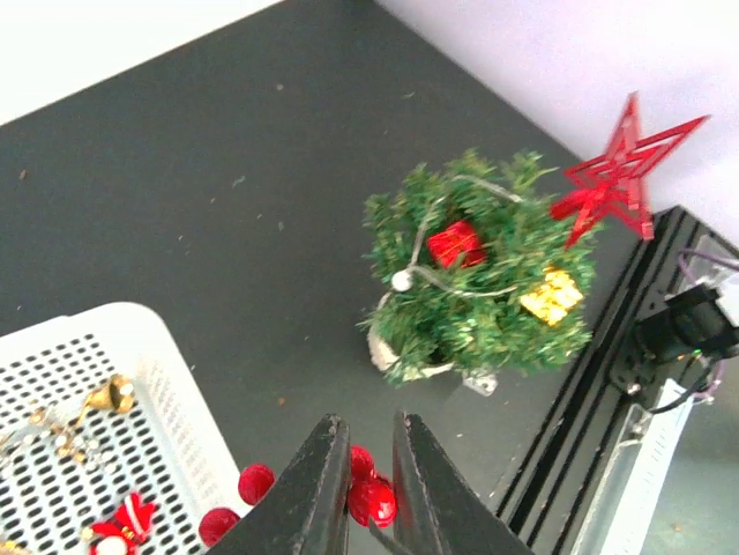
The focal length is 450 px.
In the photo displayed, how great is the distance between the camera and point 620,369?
23.42 inches

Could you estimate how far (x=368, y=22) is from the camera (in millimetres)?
798

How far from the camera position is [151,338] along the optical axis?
14.65 inches

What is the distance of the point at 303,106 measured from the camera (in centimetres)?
66.6

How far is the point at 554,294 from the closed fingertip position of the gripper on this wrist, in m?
0.26

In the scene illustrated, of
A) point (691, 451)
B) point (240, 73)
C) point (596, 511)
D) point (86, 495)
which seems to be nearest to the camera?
point (86, 495)

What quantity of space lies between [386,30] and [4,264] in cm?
67.9

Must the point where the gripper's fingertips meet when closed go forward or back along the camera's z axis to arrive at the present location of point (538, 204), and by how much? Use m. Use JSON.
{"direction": "forward", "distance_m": 0.211}

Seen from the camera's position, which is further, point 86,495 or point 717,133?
point 717,133

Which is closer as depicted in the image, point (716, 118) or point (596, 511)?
point (596, 511)

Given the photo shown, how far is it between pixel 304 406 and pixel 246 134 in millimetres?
372

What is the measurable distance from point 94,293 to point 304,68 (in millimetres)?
452

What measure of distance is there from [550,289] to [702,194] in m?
0.64

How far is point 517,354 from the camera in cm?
32.4

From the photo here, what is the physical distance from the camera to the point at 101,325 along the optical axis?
36.5cm

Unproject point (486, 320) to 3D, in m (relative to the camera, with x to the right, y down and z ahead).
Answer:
(0.080, 0.028, 0.313)

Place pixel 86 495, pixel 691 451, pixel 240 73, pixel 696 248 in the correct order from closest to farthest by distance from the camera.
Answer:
pixel 86 495
pixel 691 451
pixel 240 73
pixel 696 248

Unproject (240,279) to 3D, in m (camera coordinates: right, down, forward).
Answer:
(-0.150, -0.002, 0.522)

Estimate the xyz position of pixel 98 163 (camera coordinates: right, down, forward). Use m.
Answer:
(-0.326, -0.140, 0.539)

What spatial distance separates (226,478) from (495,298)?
0.24m

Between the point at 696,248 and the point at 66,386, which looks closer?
the point at 66,386

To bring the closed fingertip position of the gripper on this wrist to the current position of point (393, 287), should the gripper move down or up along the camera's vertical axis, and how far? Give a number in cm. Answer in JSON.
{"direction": "up", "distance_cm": 2.8}

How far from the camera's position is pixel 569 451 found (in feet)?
1.76

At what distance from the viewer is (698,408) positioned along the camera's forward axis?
609 millimetres

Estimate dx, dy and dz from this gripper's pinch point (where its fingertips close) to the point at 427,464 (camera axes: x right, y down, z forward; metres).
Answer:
(0.008, -0.005, -0.027)

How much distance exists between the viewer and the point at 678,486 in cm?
54.9

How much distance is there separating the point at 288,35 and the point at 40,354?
602 millimetres
